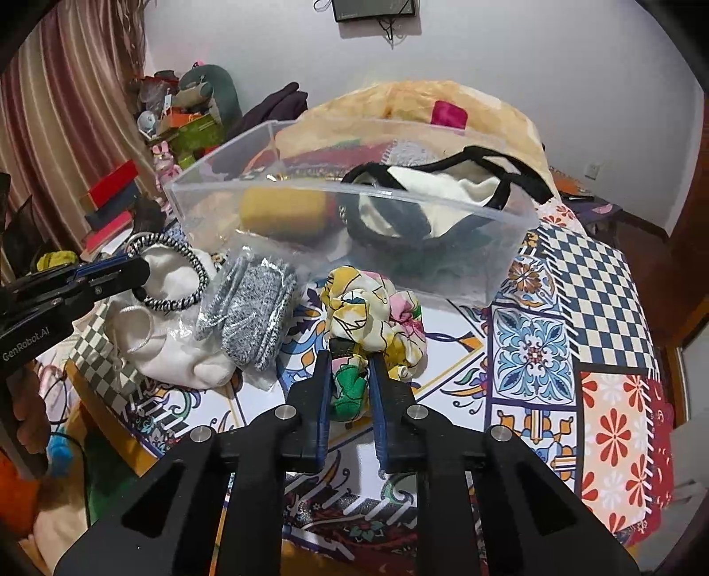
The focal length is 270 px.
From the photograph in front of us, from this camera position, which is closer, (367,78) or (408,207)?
(408,207)

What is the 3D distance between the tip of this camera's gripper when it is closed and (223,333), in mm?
69

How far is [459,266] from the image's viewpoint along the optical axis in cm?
14.9

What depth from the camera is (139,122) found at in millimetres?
1204

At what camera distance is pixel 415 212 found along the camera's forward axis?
0.130 metres

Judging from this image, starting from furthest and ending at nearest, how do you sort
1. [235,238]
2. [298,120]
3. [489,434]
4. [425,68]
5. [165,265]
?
[425,68], [298,120], [235,238], [165,265], [489,434]

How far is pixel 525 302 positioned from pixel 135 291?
0.265 meters

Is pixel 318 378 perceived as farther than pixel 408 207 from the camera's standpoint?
No

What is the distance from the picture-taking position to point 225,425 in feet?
0.424

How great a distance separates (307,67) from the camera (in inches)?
44.38

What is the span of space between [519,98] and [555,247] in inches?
53.01

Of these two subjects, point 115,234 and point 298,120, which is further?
point 115,234

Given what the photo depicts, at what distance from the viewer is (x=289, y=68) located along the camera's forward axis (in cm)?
114.6

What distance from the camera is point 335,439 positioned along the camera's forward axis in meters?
0.123

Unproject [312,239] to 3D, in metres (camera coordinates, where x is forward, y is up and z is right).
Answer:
(0.174, 0.035, -0.022)

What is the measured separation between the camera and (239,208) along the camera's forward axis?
171 millimetres

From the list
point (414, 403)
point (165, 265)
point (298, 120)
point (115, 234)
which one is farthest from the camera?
point (115, 234)

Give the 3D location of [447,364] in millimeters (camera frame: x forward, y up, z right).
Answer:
(144, -40, 57)

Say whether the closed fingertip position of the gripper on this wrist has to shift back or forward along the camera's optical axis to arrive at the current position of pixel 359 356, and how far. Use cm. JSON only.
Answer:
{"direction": "back", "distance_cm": 2.2}

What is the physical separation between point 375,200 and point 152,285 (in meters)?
0.153

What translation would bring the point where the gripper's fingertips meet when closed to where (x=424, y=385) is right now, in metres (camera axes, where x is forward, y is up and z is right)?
(0.008, -0.013, 0.041)

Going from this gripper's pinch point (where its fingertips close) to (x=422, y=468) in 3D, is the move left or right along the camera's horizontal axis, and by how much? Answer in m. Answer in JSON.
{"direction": "right", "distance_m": 0.019}

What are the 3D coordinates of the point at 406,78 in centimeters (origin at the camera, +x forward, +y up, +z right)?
(105.7, 110.1, 30.5)

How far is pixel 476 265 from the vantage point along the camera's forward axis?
144mm

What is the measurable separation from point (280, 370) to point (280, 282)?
51mm

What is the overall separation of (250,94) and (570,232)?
6.044 ft
